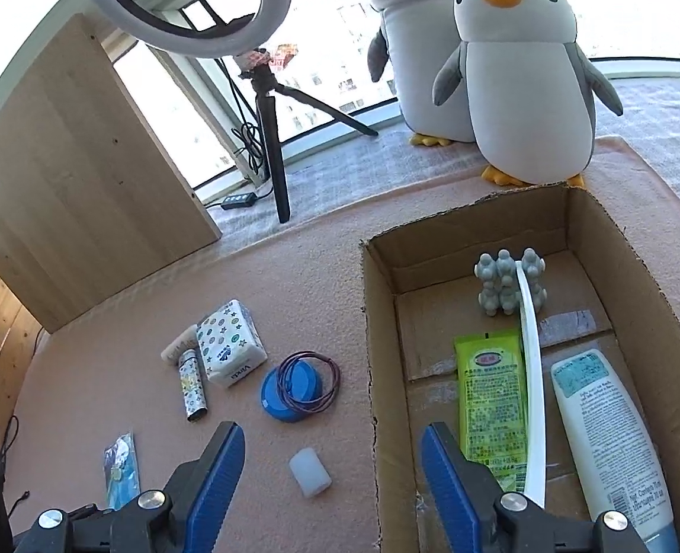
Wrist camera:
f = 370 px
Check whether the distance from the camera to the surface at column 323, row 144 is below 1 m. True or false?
True.
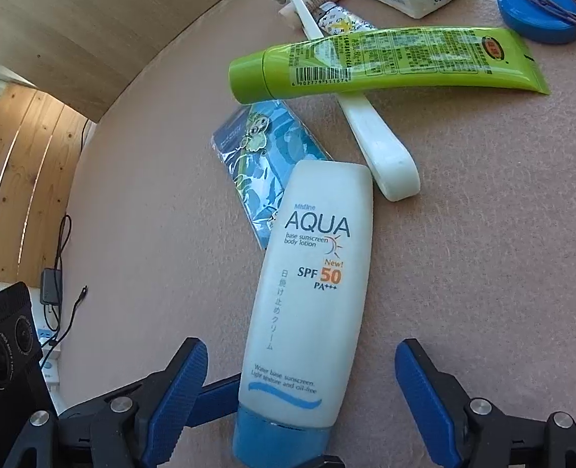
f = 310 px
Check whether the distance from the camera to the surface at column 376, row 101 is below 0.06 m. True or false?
False.
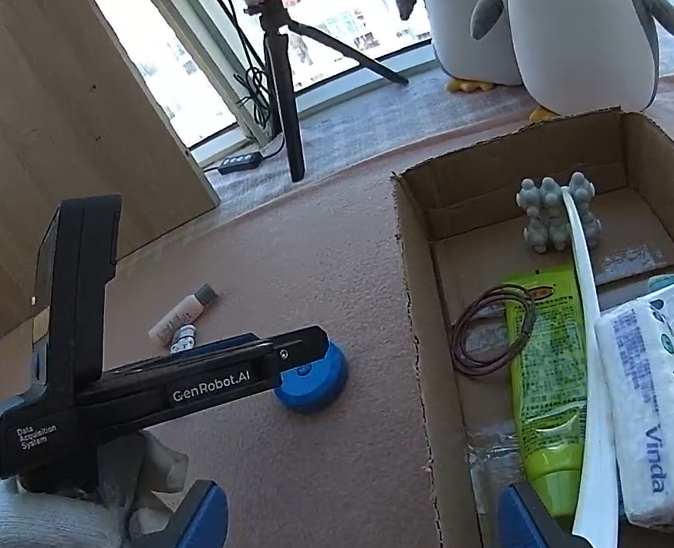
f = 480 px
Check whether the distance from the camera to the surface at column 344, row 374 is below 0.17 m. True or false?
False.
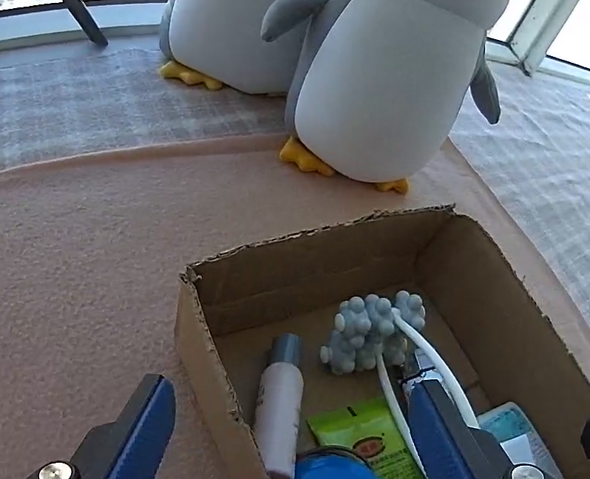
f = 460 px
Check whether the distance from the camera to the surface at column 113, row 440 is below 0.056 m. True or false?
False.
